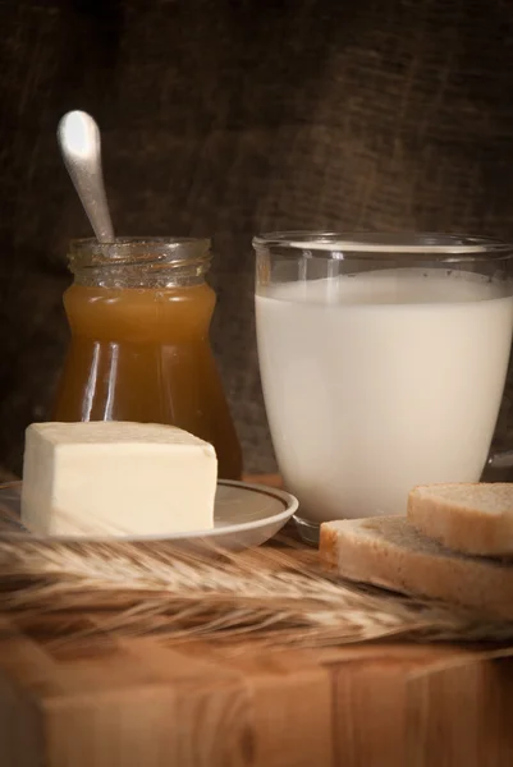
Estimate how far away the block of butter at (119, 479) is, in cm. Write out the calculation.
Edges: (22, 479), (217, 479)
Real span parallel to the image plane ~ 7.1 cm
Apparent span = 217 - 22 = 195 px
Focal length ~ 1860 px
Depth = focal length * real span / apparent span = 1860 * 7.1 / 195 = 67.7 cm
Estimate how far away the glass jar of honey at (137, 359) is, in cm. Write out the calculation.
Edges: (73, 241), (238, 479)
Real span parallel to the image plane ~ 12.1 cm
Apparent span = sqrt((238 - 73)**2 + (479 - 241)**2) = 290 px
Depth = focal length * real span / apparent span = 1860 * 12.1 / 290 = 77.6 cm
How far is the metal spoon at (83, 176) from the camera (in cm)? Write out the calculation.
Edges: (79, 110), (99, 241)
Real span parallel to the image plane ~ 5.7 cm
Apparent span = sqrt((99 - 79)**2 + (241 - 110)**2) = 133 px
Depth = focal length * real span / apparent span = 1860 * 5.7 / 133 = 79.7 cm
